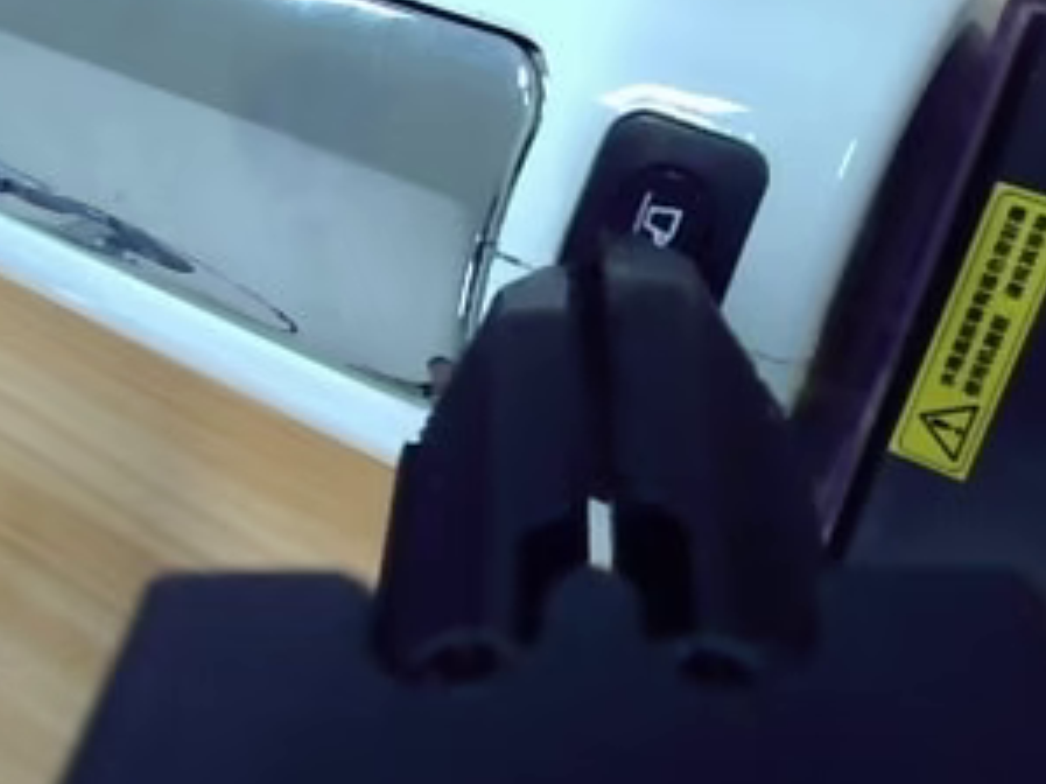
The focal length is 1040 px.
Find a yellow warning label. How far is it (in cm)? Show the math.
Position in the image: (1026, 229)
Endpoints: (924, 466), (1041, 193)
Size in the image = sqrt((1041 - 924)^2 + (466 - 193)^2) = 297 px
Physical size: about 4.5 cm
Distance from the camera = focal length * physical size / size in the image = 1040 * 4.5 / 297 = 15.8 cm
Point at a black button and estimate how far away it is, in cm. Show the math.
Position in the image: (669, 183)
Endpoints: (591, 178), (747, 230)
Size in the image = sqrt((747 - 591)^2 + (230 - 178)^2) = 164 px
Physical size: about 1.9 cm
Distance from the camera = focal length * physical size / size in the image = 1040 * 1.9 / 164 = 12.0 cm
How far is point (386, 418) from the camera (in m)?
0.14
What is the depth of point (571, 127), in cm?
12.1
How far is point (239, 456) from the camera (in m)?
0.44
